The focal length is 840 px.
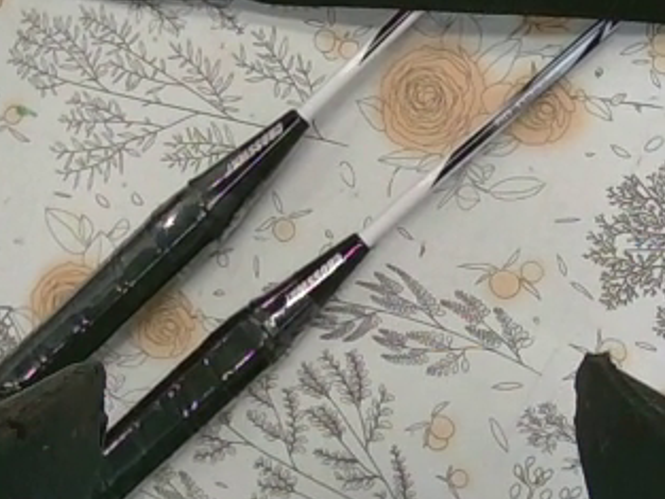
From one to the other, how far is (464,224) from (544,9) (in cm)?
8.3

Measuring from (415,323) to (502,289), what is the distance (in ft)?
0.12

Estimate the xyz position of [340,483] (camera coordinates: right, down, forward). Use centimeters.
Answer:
(0.3, 9.2, 32.5)

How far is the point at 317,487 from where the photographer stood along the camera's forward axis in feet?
1.07

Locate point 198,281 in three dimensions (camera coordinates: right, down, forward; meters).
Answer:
(-0.054, 0.013, 0.342)

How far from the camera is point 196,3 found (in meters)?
0.35

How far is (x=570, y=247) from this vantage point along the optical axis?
311 mm

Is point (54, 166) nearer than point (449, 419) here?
No

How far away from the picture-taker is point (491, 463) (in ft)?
1.03

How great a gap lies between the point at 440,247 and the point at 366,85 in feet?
0.23

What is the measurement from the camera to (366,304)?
0.33 m

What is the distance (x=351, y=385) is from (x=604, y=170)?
0.13 metres

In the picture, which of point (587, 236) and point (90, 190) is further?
point (90, 190)

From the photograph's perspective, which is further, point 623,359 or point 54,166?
point 54,166

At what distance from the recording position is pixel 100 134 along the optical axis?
1.161 feet

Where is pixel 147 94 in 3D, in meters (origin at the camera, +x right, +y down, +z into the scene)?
(-0.077, -0.064, 0.350)

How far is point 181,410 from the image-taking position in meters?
0.32

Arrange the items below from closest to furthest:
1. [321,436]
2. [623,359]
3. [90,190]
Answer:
[623,359]
[321,436]
[90,190]

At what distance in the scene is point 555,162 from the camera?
0.31m

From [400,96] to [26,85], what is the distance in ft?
0.53

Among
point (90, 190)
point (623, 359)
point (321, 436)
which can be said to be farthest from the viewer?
point (90, 190)

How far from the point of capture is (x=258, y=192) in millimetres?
327

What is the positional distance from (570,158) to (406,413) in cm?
11.5
